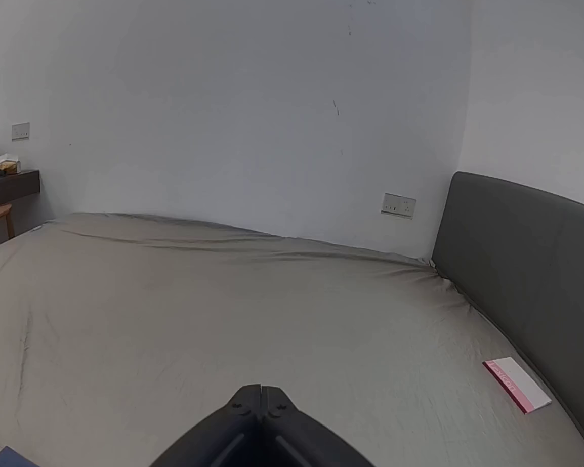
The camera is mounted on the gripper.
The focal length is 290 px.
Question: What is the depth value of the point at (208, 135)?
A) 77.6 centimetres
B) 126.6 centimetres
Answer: B

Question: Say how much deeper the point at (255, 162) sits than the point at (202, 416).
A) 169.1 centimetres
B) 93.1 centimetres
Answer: B

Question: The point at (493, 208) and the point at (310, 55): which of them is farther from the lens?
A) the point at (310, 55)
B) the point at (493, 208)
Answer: A

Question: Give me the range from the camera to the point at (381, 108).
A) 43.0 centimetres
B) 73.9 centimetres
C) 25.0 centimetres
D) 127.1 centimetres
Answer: D

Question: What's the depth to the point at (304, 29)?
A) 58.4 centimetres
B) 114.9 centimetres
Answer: B

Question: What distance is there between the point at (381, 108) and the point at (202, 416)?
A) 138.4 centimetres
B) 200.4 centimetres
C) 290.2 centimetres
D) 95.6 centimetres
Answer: A

